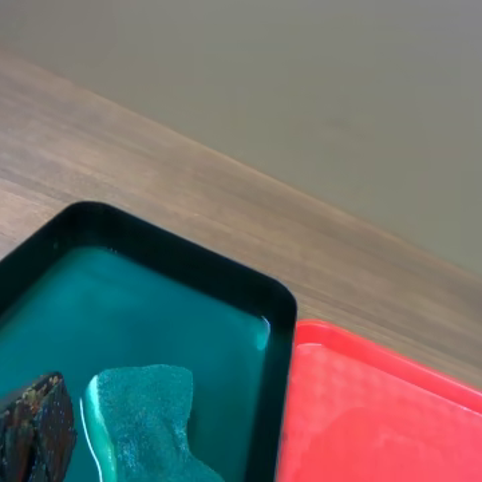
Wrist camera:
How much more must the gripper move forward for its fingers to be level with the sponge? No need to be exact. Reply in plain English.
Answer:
10 centimeters from the fingertips.
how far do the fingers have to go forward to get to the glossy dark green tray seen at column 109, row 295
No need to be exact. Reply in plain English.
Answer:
Approximately 19 centimeters.
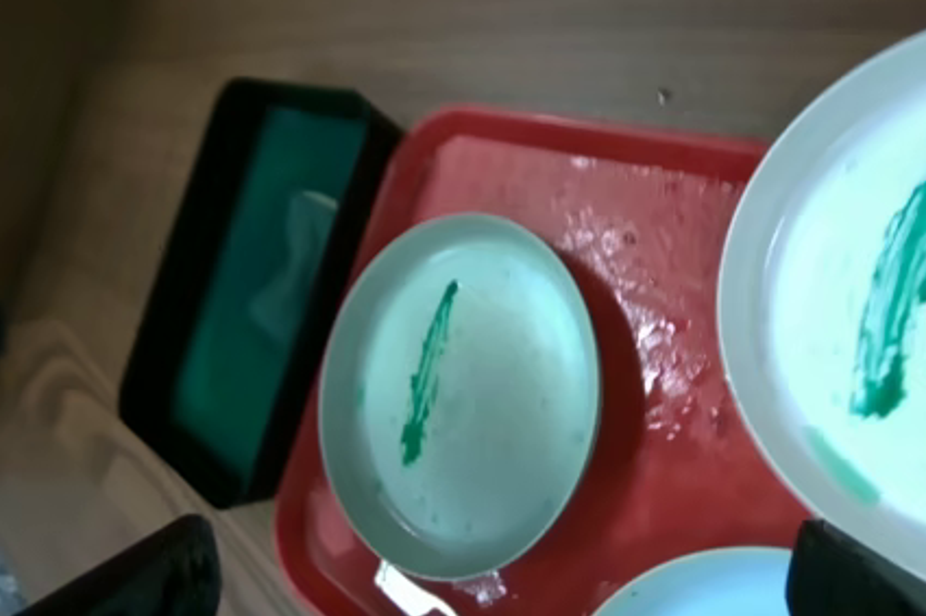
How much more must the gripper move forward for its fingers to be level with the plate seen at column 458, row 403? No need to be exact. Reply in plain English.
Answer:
24 centimeters from the fingertips.
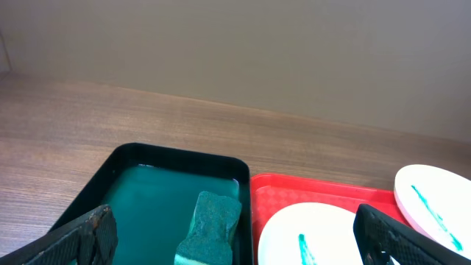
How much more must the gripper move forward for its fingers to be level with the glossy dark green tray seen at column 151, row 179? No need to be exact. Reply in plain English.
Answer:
20 centimeters from the fingertips.
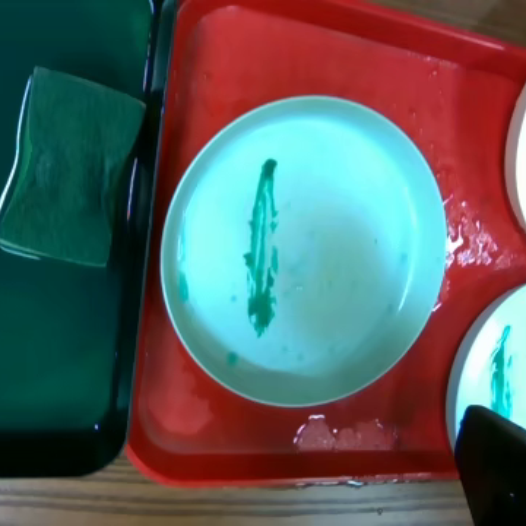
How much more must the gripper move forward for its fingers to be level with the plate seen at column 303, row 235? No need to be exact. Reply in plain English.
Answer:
20 centimeters from the fingertips.
